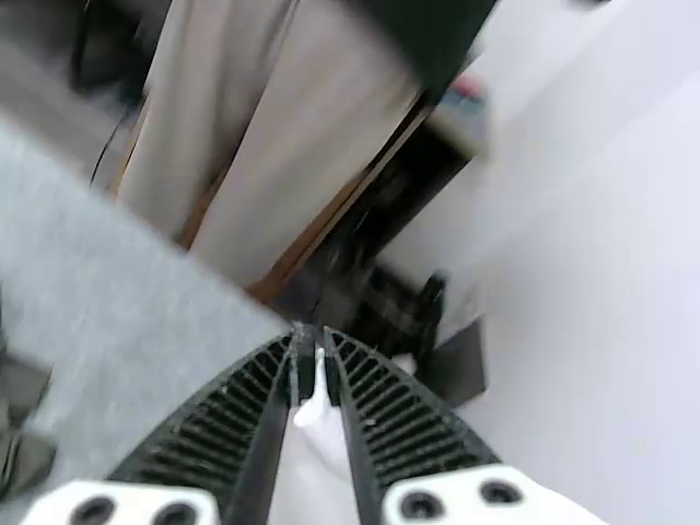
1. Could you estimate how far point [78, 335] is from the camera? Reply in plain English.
Its depth is about 47.6 cm.
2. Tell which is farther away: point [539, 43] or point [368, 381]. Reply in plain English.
That's point [539, 43].
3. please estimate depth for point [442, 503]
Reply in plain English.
Maybe 7.2 cm.
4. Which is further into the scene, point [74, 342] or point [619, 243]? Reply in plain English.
Point [619, 243] is farther.
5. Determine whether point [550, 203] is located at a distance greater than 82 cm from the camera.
Yes
